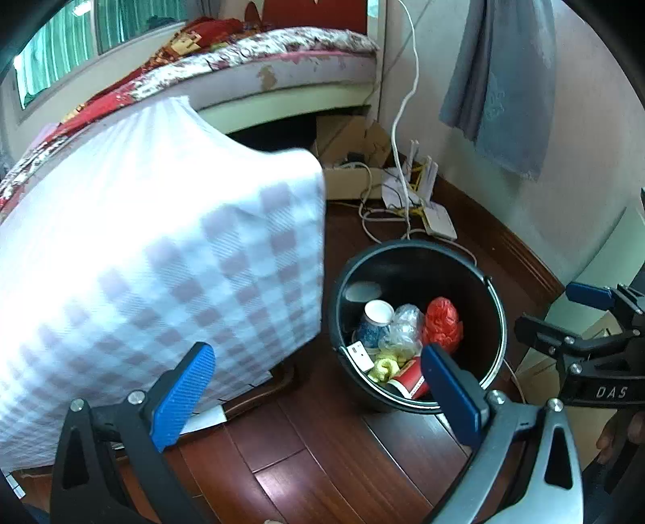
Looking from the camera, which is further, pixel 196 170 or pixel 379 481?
pixel 379 481

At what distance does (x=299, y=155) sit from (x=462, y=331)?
363mm

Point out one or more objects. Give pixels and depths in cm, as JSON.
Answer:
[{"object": "checked cloth", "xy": [161, 258], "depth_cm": 9.6}, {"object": "white cup", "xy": [377, 317], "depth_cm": 39.7}, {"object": "black round bin", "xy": [496, 323], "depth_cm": 25.9}, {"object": "red crumpled bag", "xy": [444, 323], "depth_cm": 32.5}, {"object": "bed", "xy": [262, 73], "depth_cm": 49.4}, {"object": "red paper cup", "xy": [411, 377], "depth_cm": 31.8}]

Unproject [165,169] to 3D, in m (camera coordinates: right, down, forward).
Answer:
(-0.083, -0.059, 0.110)

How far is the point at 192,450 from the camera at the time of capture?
36.0 cm

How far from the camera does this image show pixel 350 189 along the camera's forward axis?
28.99 inches

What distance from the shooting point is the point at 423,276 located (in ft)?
1.222

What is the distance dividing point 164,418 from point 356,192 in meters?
0.769

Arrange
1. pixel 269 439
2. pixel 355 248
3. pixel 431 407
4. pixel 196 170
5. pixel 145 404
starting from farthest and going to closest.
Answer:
pixel 355 248 > pixel 269 439 > pixel 431 407 > pixel 196 170 > pixel 145 404

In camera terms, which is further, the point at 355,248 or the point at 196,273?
the point at 355,248

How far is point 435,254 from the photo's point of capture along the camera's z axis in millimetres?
335

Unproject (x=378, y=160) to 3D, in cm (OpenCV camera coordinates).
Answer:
(21.0, -38.0, 73.5)

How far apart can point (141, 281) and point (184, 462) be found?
1.595 feet

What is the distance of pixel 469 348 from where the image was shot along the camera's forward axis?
12.43 inches

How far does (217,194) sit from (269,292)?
0.077 m

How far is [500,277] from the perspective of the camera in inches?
23.05

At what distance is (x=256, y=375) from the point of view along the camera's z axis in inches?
10.69

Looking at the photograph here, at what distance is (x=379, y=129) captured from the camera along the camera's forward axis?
75.2 cm
